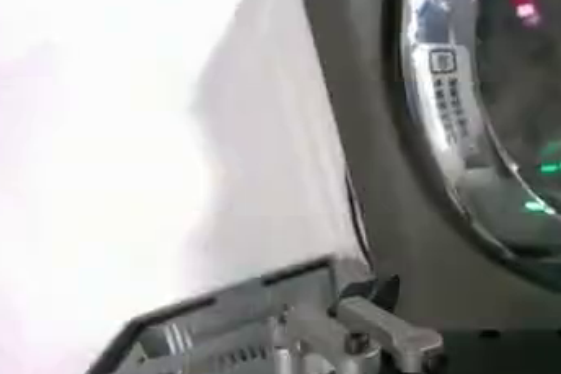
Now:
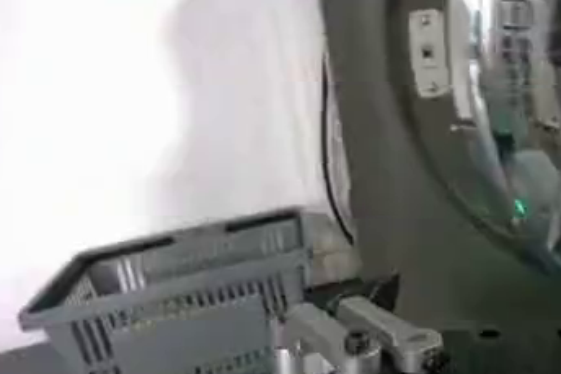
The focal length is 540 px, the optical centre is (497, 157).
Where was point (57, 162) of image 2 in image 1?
[104, 235]
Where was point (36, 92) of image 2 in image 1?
[81, 172]
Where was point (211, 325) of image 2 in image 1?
out of view
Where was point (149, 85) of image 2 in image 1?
[182, 154]
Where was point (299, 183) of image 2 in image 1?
[330, 233]
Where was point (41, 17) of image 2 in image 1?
[81, 102]
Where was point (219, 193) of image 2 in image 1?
[255, 249]
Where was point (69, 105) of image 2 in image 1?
[111, 181]
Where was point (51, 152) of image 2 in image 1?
[98, 227]
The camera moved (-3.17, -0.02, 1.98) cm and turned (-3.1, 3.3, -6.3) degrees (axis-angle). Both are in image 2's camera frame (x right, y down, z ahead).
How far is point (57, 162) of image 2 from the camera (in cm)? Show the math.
Same point in image 1: (104, 235)
Lens distortion: small
With the camera's turn undone = (104, 235) rotated by (3.1, -3.3, 6.3) degrees = (51, 161)
Shift in x = 51 - 57 = -6 px, too small to triangulate
Estimated depth: about 127.9 cm
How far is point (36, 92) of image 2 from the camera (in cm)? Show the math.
Same point in image 1: (81, 172)
Lens distortion: small
With the camera's turn undone = (81, 172) rotated by (3.1, -3.3, 6.3) degrees = (31, 93)
Shift in x = 31 - 36 = -5 px, too small to triangulate
Estimated depth: about 124.7 cm
